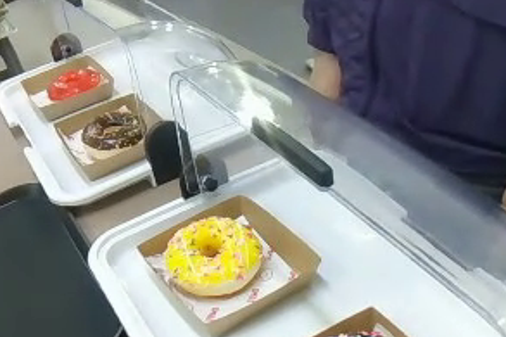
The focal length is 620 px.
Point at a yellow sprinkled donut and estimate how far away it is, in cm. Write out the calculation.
Pixel: (215, 254)
Edges: (164, 257), (261, 257)
Size in the image = 261 - 164 = 97 px
True size ≈ 9.2 cm
Distance = focal length * true size / size in the image = 620 * 9.2 / 97 = 58.8 cm
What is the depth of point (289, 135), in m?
0.43
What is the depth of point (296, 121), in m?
0.49
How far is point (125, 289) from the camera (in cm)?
60.2
